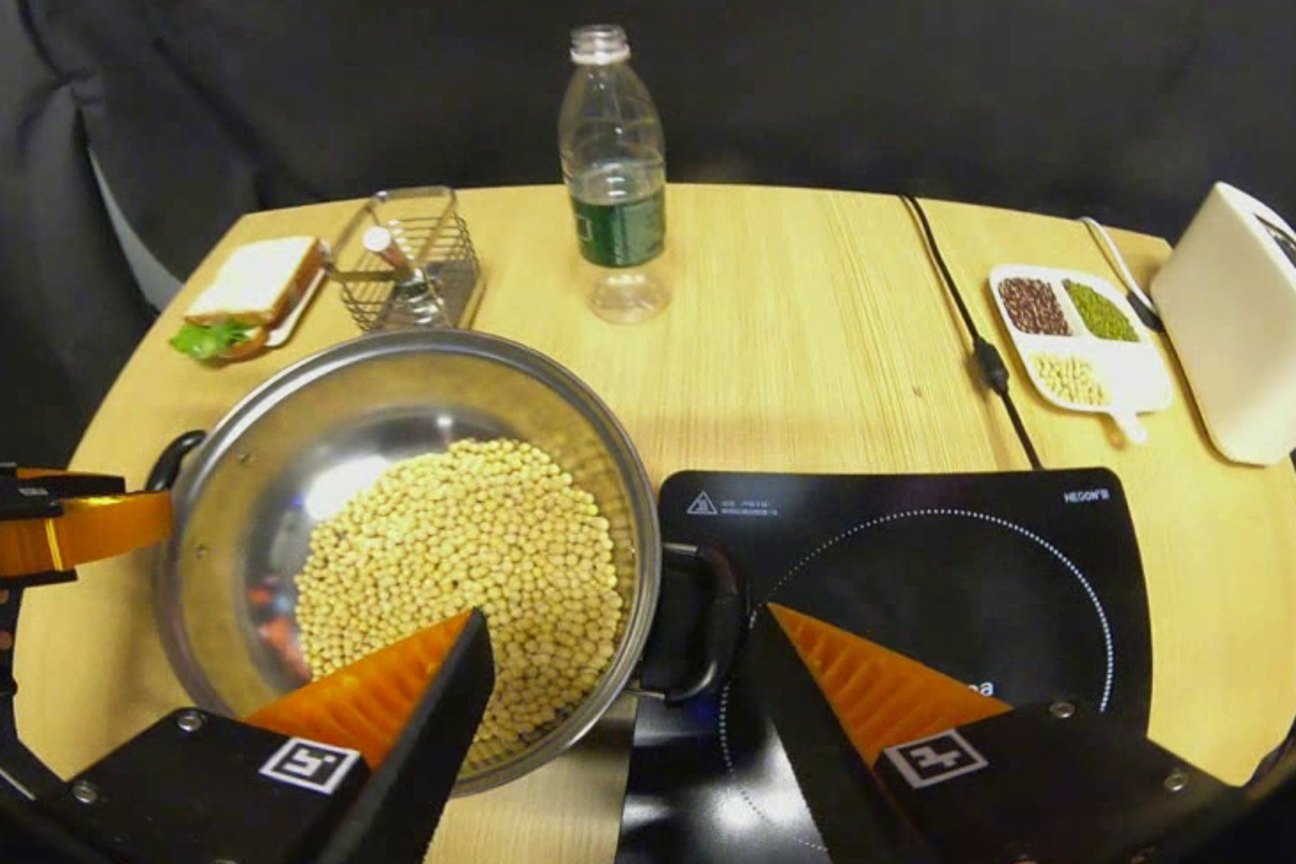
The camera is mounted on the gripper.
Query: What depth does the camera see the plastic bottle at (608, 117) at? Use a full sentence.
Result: The camera sees the plastic bottle at (608, 117) at a depth of 28.2 centimetres.
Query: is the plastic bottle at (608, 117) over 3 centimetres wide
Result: yes
